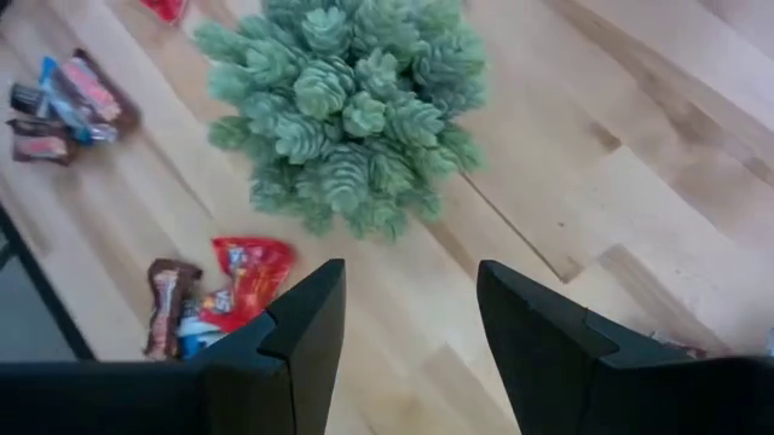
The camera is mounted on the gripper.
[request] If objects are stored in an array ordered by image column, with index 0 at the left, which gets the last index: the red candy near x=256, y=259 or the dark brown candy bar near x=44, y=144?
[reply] the red candy
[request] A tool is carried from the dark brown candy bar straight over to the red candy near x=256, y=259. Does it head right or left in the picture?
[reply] right
